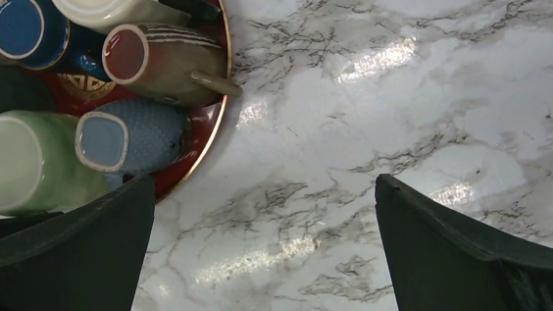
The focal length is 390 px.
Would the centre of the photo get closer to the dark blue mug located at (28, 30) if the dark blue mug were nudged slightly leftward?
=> no
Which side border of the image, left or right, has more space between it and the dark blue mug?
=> right
